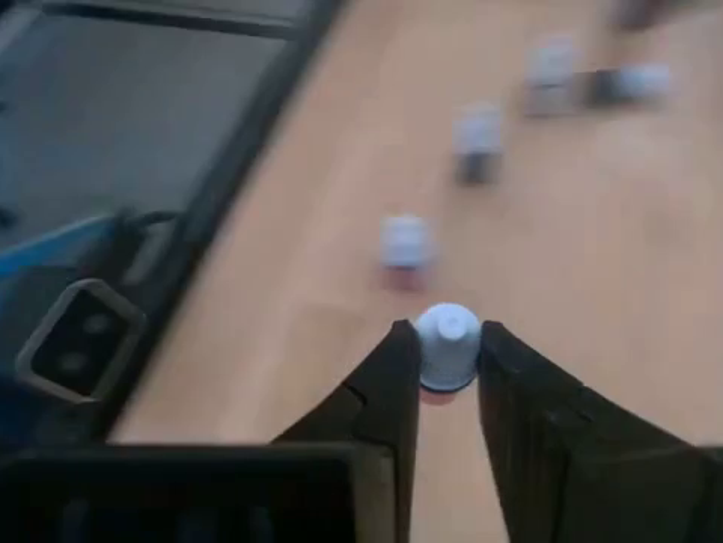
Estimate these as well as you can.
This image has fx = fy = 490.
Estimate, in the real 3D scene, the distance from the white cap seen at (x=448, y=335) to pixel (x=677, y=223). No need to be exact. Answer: 199 mm.
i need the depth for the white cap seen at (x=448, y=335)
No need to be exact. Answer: 100 mm.
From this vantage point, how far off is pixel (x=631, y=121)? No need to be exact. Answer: 271 mm.
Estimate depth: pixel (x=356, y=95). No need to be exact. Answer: 317 mm.
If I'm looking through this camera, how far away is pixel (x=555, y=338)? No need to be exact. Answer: 215 mm.
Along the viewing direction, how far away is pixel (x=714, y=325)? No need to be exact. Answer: 206 mm.
